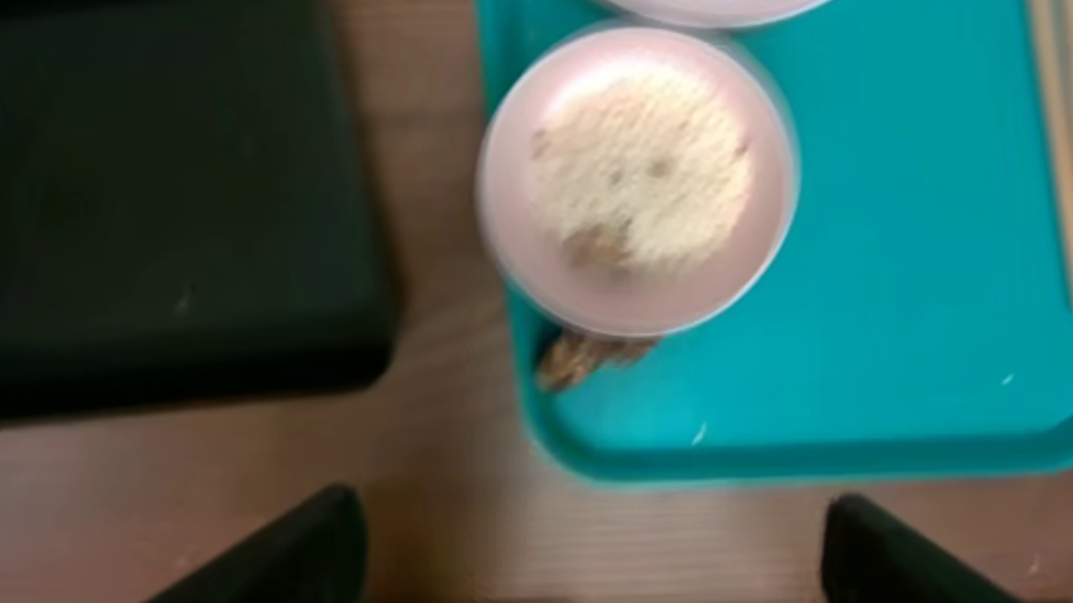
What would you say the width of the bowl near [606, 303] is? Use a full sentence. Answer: The physical width of the bowl near [606, 303] comes out to 12.3 centimetres.
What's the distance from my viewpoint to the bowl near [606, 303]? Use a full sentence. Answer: The bowl near [606, 303] has a depth from the camera of 28.6 centimetres.
